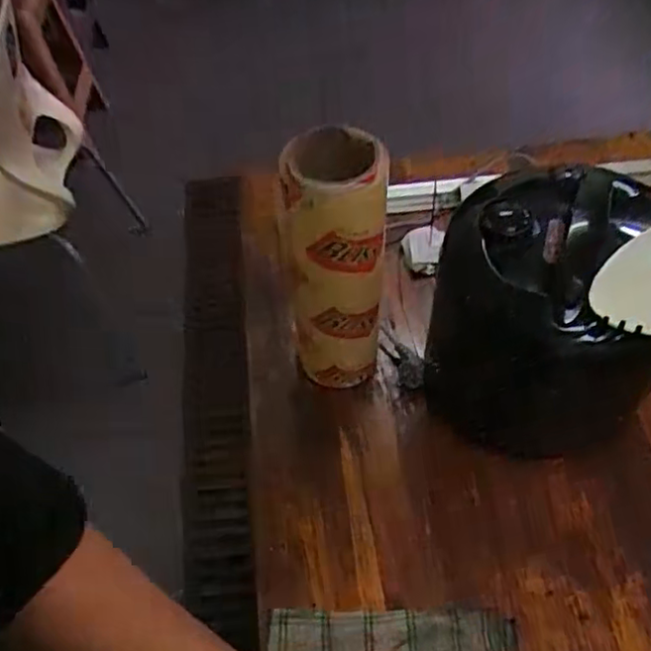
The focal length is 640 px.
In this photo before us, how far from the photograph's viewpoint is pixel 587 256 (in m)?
0.71

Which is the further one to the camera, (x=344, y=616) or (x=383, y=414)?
(x=383, y=414)

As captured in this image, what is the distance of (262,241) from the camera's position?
665 mm

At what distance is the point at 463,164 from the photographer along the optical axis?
1200 mm

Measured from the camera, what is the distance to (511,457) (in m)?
0.77

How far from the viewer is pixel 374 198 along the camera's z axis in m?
0.63

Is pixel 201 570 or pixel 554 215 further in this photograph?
pixel 554 215

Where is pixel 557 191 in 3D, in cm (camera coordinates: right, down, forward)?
(23.2, -12.7, 67.8)

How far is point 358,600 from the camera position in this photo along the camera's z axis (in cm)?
66.7

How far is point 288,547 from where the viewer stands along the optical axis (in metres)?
0.66

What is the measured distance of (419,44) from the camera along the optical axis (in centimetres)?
107.4

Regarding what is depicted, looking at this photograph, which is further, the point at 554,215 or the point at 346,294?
the point at 346,294

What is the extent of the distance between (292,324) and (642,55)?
36.08 inches

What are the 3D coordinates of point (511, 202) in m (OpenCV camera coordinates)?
(0.190, -0.118, 0.689)

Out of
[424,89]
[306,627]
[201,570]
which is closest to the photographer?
[201,570]

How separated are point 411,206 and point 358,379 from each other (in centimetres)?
34.4

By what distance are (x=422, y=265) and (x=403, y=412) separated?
0.27 meters

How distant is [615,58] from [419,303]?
2.173 ft

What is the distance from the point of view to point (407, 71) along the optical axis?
1.15m

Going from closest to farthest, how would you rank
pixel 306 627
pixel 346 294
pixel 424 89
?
pixel 306 627
pixel 346 294
pixel 424 89

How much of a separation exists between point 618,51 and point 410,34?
468 mm

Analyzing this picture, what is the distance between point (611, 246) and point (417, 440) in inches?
12.32

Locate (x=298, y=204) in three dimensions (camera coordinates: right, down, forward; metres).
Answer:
(-0.025, -0.106, 0.629)
